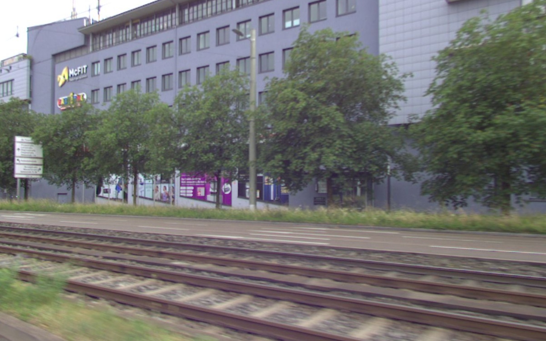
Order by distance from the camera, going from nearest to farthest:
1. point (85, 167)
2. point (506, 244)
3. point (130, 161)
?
point (506, 244)
point (130, 161)
point (85, 167)

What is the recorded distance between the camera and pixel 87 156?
4001cm

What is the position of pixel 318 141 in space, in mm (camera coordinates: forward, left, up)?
(23418, -2229, 1441)

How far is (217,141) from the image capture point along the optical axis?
98.7 ft

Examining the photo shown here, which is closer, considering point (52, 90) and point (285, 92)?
point (285, 92)

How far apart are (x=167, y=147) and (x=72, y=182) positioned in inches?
645

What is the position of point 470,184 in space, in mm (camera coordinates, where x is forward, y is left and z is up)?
(20173, -8264, -594)

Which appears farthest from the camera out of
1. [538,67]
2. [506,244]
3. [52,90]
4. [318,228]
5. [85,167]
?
[52,90]

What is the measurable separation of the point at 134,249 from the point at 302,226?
11243mm

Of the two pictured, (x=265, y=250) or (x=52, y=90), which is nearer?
(x=265, y=250)

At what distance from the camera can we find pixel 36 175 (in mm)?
40207

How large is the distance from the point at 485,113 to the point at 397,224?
19.4ft

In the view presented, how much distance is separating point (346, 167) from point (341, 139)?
177 centimetres

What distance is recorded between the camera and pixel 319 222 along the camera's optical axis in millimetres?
21964

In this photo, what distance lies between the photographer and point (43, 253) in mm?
10766

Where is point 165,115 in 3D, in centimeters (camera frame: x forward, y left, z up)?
(2929, 709, 351)

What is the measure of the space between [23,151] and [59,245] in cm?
3213

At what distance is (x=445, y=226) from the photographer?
18958 millimetres

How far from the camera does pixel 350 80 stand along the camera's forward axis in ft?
79.0

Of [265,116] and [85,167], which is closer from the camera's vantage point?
[265,116]

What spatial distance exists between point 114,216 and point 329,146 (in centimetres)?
1603

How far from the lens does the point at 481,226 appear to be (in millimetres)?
18346

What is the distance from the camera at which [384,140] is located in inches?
937
